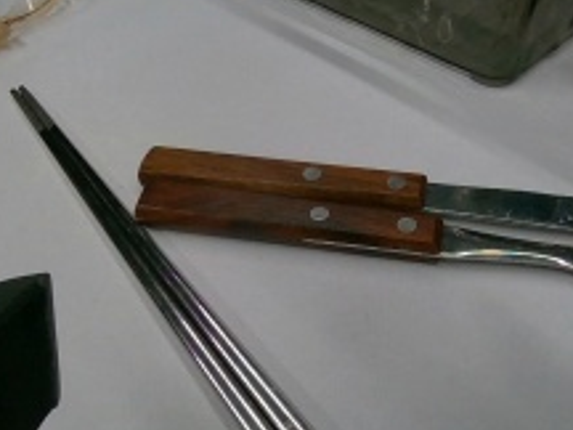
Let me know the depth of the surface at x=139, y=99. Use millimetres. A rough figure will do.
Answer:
246 mm
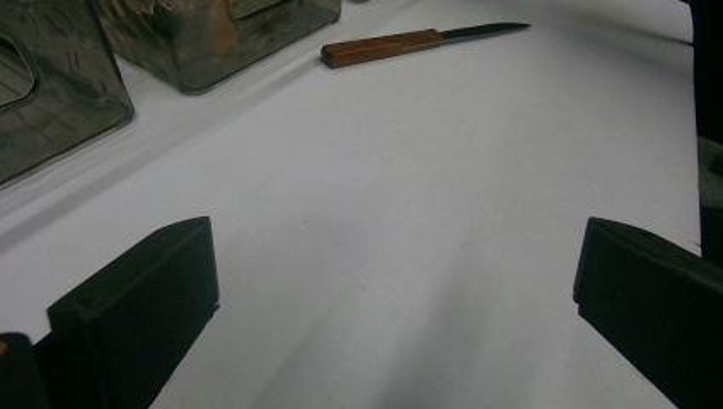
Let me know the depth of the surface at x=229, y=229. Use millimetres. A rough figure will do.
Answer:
158 mm
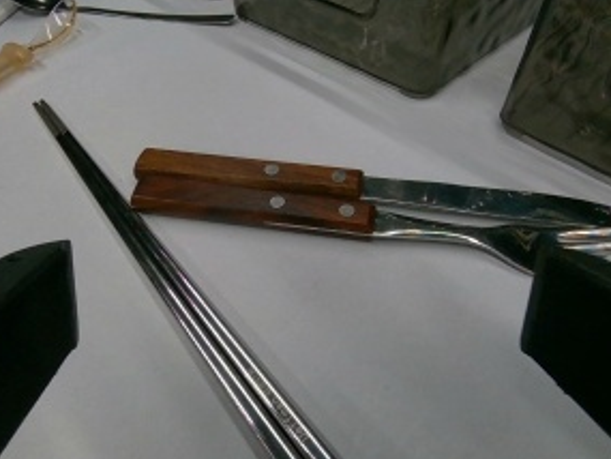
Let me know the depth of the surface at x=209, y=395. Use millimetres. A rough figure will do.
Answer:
141 mm
